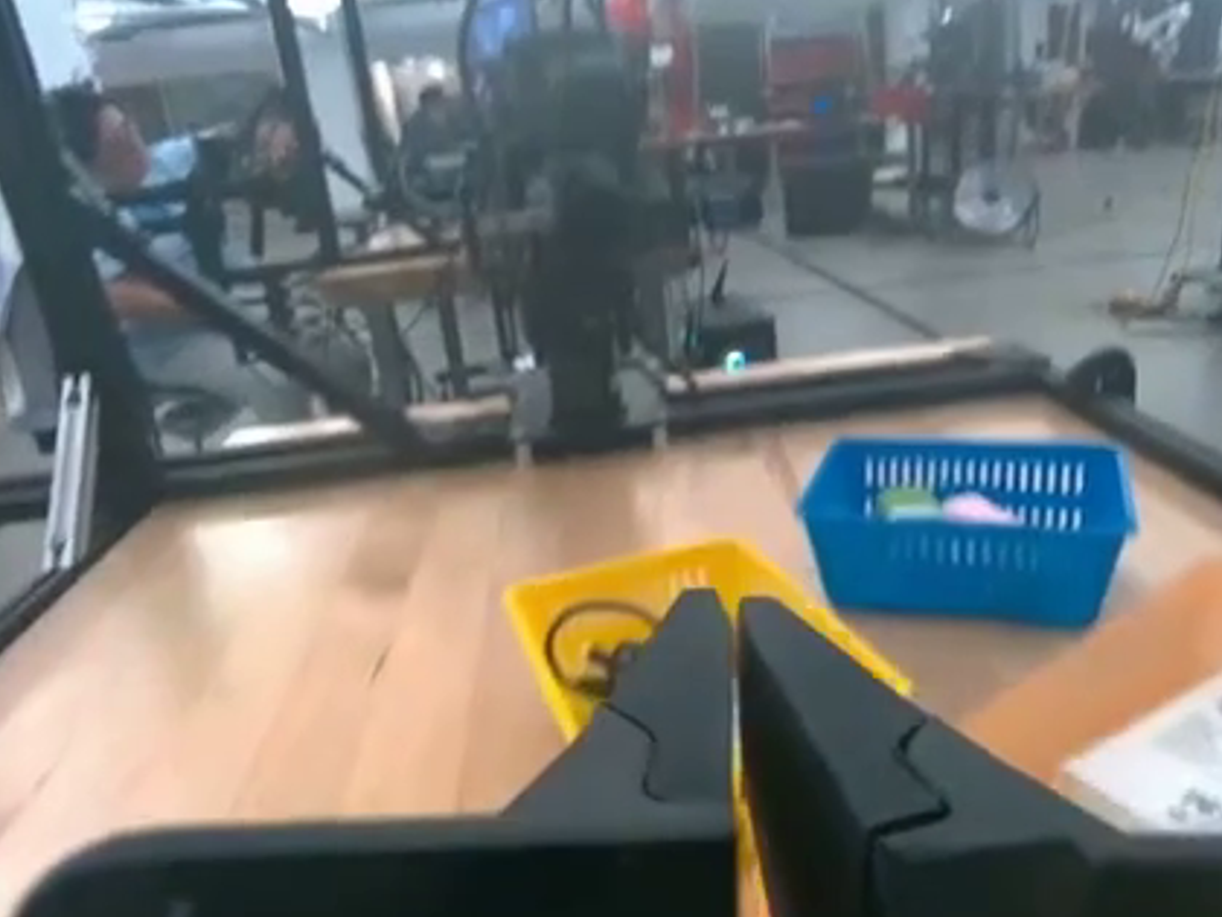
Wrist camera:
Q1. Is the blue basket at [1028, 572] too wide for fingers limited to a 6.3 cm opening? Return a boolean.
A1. true

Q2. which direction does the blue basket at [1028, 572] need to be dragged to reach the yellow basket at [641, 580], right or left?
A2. left

